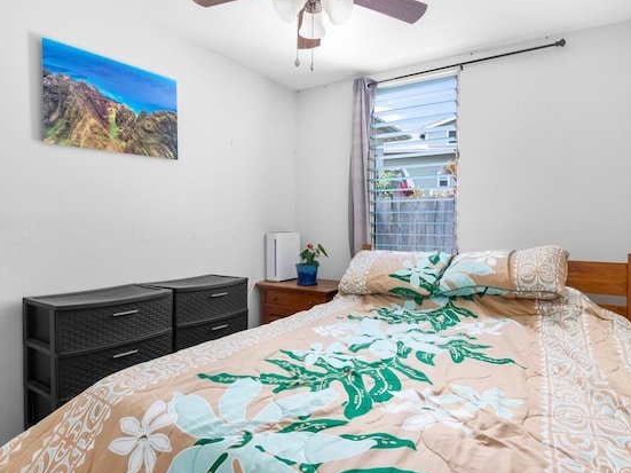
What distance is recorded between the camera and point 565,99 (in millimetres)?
2454

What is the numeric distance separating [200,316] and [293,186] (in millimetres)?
1691

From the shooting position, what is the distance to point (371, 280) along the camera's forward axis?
2445mm

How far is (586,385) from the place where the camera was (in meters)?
1.18

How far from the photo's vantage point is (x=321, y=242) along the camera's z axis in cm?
356

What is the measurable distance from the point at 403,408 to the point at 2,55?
7.61 feet

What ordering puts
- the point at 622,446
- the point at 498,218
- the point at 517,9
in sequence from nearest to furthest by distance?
the point at 622,446 < the point at 517,9 < the point at 498,218

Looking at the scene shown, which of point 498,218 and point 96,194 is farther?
point 498,218

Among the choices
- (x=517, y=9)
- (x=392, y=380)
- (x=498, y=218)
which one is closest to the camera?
(x=392, y=380)

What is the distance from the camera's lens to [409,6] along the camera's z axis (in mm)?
1697

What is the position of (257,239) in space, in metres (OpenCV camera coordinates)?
(-0.49, 0.03, 3.29)

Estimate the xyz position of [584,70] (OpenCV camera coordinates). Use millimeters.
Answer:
(1738, -1071, 2395)

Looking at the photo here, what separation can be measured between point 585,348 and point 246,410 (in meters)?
1.41

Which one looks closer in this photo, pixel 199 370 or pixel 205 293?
pixel 199 370

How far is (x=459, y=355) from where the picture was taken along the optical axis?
1484mm

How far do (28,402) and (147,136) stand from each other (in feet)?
5.15

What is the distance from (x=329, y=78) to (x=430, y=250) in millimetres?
1720

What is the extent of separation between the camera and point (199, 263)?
2.82m

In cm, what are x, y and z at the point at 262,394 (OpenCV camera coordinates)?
(-15, 46, 114)

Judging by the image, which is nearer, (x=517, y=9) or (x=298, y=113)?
(x=517, y=9)

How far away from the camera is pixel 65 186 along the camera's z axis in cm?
210

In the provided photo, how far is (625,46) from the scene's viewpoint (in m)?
2.28

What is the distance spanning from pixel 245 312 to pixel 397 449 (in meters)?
1.99
